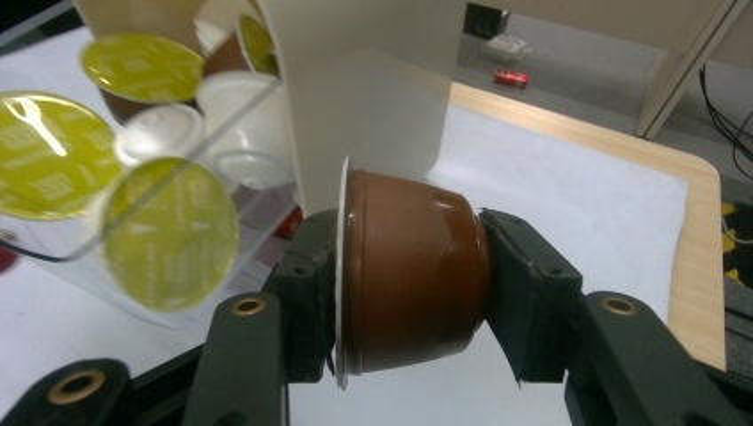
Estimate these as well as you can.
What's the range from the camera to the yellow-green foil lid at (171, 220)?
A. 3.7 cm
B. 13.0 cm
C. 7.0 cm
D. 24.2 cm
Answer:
B
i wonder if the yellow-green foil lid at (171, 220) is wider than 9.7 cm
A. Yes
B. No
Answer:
B
